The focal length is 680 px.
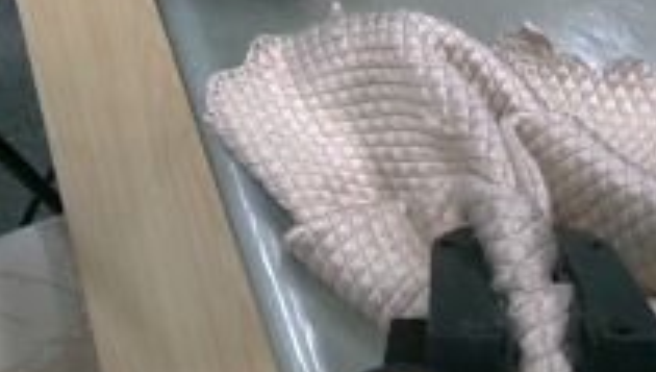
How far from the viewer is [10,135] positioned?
4.143 ft

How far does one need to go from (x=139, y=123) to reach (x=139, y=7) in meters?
0.098

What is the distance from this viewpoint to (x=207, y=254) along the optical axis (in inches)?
13.85

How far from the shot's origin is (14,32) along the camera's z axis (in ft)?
4.622

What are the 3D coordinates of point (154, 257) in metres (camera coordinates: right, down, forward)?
(-0.083, 0.036, 0.355)

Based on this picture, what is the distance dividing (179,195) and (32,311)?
0.349 ft

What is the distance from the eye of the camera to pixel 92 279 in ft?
1.157

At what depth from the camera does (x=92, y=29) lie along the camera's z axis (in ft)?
1.504

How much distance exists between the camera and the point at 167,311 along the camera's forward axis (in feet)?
1.105

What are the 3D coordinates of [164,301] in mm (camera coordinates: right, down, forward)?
(-76, 56, 340)

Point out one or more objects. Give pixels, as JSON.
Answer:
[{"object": "cloth", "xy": [607, 157]}]

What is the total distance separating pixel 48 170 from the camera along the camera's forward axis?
3.970 ft

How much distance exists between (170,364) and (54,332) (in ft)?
0.342

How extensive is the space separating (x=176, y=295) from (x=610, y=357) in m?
0.291

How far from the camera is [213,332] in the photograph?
1.071 feet
